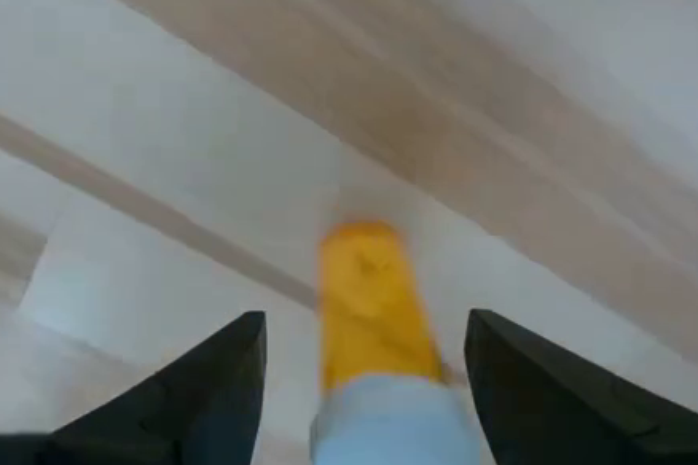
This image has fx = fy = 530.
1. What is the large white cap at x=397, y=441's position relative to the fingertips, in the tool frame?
0 cm right, then 0 cm down, then 3 cm back
